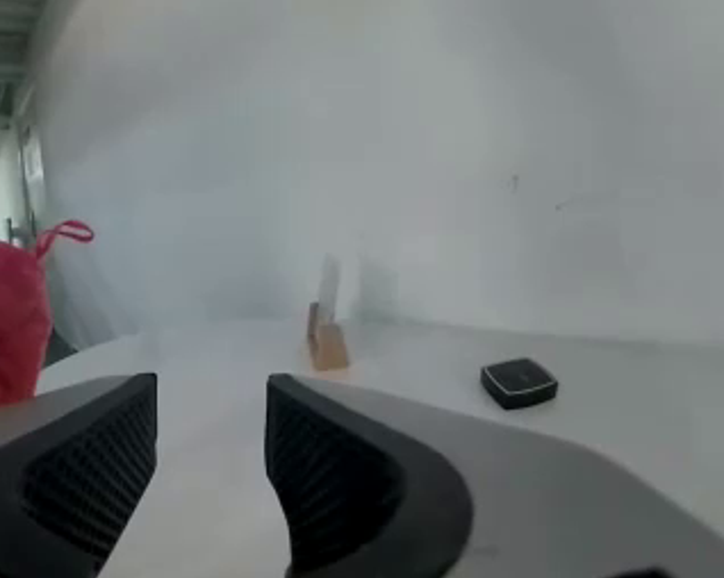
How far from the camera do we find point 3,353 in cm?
13.0

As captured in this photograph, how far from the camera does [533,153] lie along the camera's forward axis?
0.44 m

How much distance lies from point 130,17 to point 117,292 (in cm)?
114.9

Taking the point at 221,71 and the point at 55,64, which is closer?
the point at 221,71

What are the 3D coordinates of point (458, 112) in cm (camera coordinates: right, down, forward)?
(14.6, -23.0, 45.8)

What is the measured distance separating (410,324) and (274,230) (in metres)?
0.32

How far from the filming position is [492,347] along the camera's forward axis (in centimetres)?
49.3

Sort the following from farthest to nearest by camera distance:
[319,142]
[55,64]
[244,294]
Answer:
[55,64] > [244,294] > [319,142]

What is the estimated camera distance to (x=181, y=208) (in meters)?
0.84

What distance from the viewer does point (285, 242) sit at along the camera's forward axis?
683 millimetres

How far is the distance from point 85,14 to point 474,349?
1.82 meters

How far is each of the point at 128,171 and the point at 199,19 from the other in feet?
2.05

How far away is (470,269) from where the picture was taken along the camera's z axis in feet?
1.73

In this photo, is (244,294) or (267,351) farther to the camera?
(244,294)

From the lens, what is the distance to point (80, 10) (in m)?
0.85

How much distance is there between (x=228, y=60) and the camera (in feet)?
1.96

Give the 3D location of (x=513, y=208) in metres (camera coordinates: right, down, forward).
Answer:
(0.204, -0.097, 0.472)

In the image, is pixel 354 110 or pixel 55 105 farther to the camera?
pixel 55 105

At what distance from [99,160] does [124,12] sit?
641 mm

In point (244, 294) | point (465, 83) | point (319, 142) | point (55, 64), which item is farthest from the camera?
point (55, 64)

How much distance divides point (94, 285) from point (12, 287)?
5.702 feet

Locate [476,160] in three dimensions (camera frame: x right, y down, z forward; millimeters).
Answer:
(163, -164, 471)

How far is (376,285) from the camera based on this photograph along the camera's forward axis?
0.61 m
